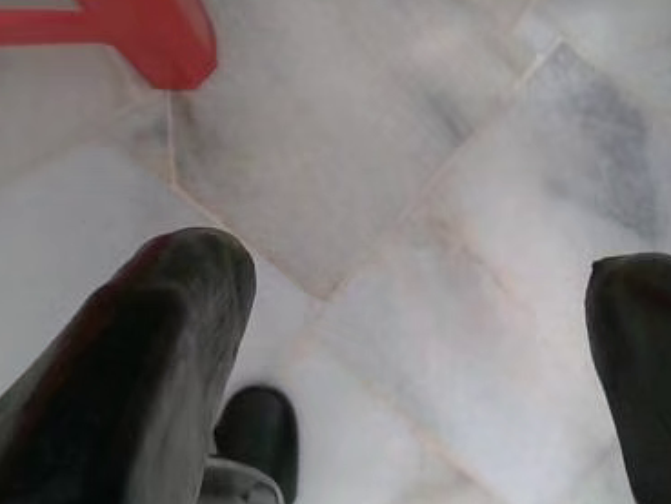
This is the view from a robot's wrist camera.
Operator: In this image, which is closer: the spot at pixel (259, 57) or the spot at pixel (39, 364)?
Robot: spot at pixel (39, 364)
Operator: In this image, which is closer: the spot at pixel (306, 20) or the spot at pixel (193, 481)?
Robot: spot at pixel (193, 481)
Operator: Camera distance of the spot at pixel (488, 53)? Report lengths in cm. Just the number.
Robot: 66.6
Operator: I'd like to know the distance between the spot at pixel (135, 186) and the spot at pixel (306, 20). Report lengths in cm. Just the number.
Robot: 21.8
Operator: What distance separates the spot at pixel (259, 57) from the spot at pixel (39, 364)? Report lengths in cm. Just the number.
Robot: 62.7
